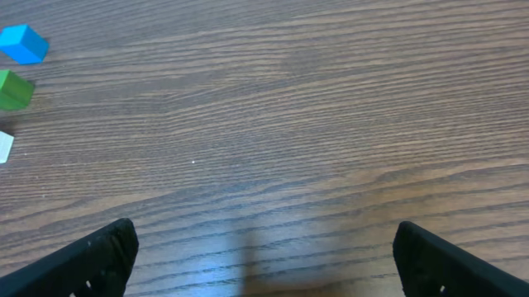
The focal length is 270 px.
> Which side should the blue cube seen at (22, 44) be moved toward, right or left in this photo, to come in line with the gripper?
Right
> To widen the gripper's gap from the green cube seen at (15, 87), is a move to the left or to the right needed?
Right
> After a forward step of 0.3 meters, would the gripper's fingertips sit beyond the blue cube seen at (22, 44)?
Yes
